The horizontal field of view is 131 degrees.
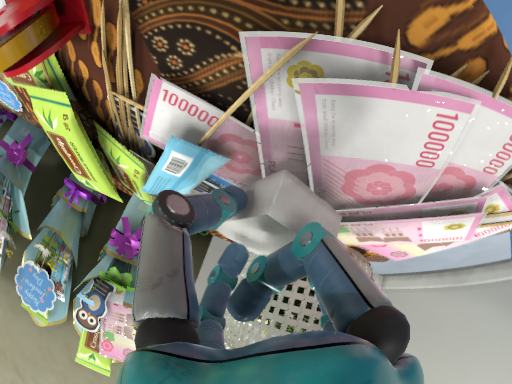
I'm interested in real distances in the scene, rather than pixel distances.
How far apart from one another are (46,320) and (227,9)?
0.492 metres

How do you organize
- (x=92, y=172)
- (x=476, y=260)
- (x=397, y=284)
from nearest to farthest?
(x=92, y=172)
(x=476, y=260)
(x=397, y=284)

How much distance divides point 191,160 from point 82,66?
4.18 inches

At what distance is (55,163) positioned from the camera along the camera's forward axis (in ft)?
1.075

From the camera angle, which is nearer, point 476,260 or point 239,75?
point 239,75

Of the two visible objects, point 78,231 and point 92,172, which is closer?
point 92,172

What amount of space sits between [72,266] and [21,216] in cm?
12.3

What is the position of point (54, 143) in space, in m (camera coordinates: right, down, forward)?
(-0.186, -0.045, 0.144)

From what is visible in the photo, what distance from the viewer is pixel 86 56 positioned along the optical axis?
93mm

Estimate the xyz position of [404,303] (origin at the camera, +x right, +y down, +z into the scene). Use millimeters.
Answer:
(1061, 797, 1211)

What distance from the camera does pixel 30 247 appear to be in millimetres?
245

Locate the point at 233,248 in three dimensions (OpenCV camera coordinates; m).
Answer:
(-0.013, 0.033, 0.128)

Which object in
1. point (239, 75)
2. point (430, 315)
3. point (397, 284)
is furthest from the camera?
point (397, 284)

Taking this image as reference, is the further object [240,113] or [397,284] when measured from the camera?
[397,284]

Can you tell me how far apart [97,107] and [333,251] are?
19.4cm

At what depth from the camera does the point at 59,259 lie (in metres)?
0.255

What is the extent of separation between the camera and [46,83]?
0.105 metres

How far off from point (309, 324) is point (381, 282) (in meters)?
1.716

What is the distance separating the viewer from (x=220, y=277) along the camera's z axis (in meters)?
0.119

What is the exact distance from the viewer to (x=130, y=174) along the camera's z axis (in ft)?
0.593

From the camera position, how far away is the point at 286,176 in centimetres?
10.1

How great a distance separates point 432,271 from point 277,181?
5.236 feet

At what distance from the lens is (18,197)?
19.8 centimetres
